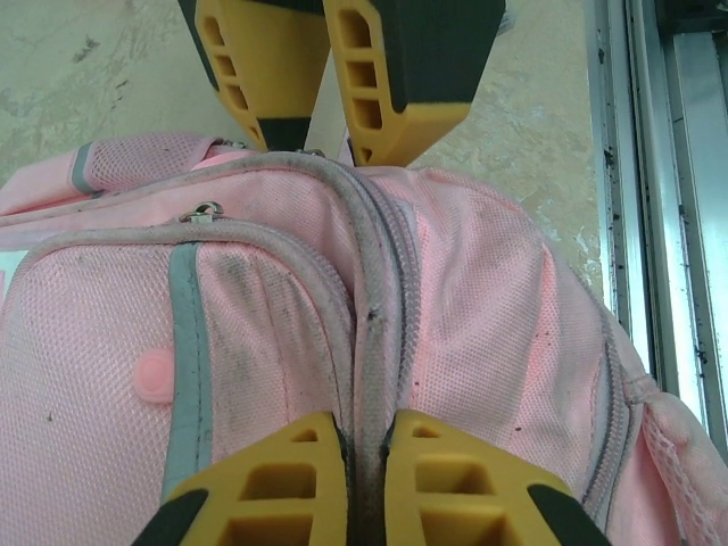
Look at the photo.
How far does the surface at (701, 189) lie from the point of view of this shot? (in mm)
Roughly 246 millimeters
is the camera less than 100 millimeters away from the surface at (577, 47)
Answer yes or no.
No
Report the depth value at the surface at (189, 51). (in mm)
Roughly 383 millimeters
